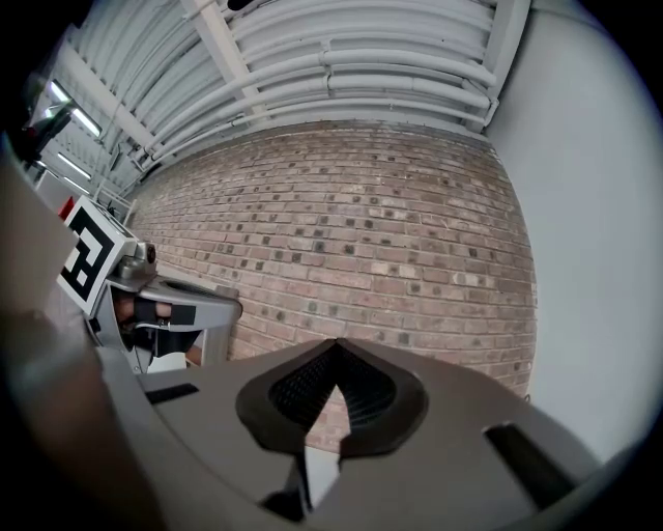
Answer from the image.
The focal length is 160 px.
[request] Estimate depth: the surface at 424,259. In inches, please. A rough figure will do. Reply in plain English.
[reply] Looking through the camera, the surface at 424,259 is about 21 inches away.
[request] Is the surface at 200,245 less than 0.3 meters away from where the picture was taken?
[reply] no
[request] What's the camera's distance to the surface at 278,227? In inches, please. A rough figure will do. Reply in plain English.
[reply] The surface at 278,227 lies at roughly 26 inches from the camera.
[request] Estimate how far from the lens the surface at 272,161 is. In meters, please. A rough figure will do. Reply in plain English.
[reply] Looking through the camera, the surface at 272,161 is about 0.81 meters away.
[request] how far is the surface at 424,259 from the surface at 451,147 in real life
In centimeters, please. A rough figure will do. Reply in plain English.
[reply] The surface at 451,147 and the surface at 424,259 sit about 78 centimeters from each other.
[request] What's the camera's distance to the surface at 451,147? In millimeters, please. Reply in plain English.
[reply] The surface at 451,147 is at a depth of 680 millimeters.
